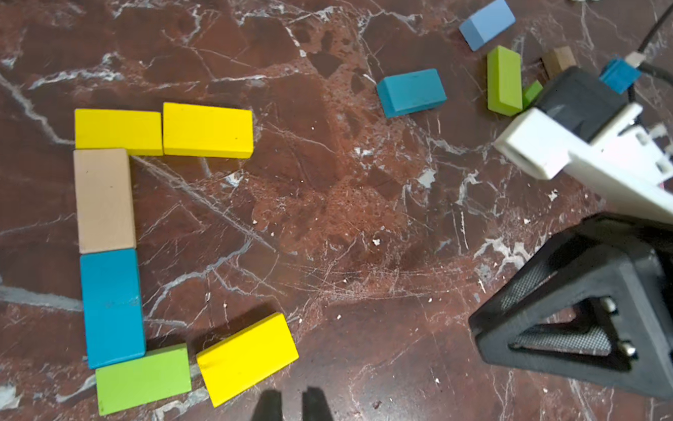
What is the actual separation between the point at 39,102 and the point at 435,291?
1.042 ft

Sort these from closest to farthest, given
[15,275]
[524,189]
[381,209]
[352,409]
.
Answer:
[15,275]
[352,409]
[381,209]
[524,189]

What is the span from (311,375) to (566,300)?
159 mm

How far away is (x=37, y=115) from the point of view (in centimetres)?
19.3

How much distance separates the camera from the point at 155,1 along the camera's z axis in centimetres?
24.0

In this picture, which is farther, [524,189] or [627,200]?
[524,189]

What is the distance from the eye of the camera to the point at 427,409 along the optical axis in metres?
0.28

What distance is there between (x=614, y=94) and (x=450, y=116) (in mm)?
168

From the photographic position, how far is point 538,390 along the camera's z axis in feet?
1.08

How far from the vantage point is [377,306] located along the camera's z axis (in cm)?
27.5

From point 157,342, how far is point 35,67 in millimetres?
184

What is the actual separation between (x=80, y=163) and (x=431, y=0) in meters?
0.35

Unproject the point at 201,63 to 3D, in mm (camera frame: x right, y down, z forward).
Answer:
(-103, -104, 247)

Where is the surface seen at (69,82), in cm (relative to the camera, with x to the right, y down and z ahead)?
(-17.7, -7.9, 20.4)

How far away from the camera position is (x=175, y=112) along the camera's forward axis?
0.22 metres

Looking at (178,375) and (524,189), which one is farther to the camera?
(524,189)

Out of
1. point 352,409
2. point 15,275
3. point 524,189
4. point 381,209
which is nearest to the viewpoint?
point 15,275

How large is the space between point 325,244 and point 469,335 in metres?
0.15

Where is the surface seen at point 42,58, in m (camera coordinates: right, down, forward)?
(-0.192, -0.093, 0.200)

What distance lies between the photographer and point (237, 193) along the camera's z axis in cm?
24.1

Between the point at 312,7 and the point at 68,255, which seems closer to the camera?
the point at 68,255

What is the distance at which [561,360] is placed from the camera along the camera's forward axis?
7.54 inches

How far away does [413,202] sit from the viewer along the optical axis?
0.31 metres
